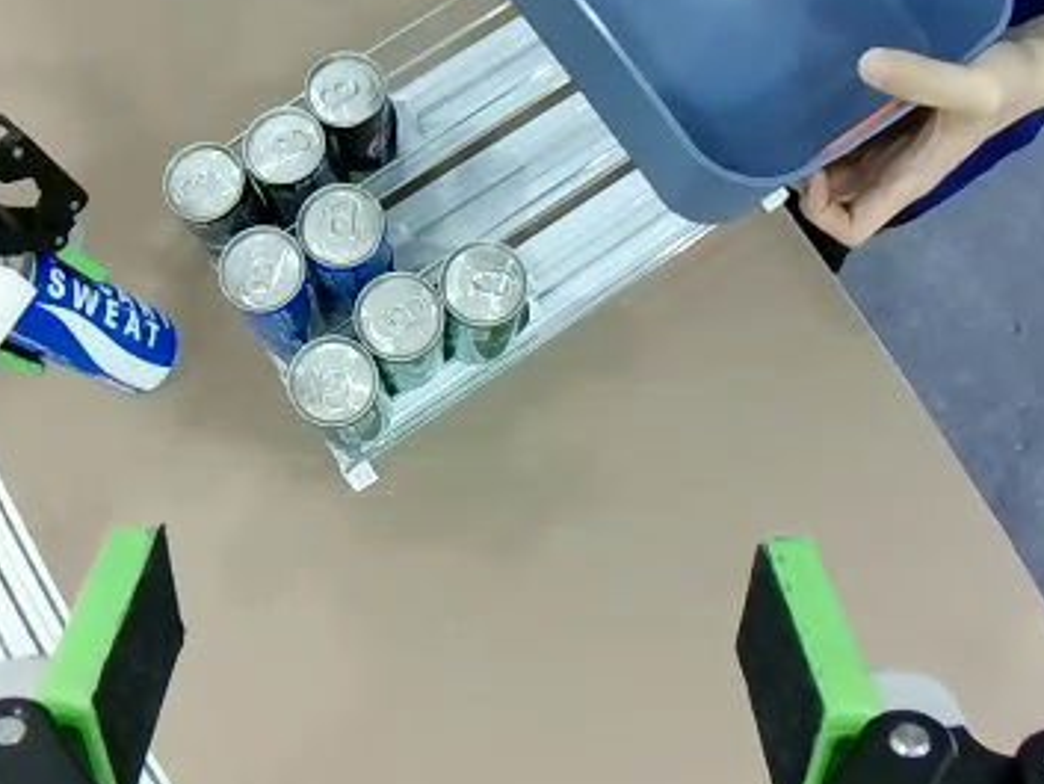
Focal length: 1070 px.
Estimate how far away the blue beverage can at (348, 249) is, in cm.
64.0
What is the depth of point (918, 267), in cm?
168.2
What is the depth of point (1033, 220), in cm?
169.9
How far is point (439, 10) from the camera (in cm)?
81.3
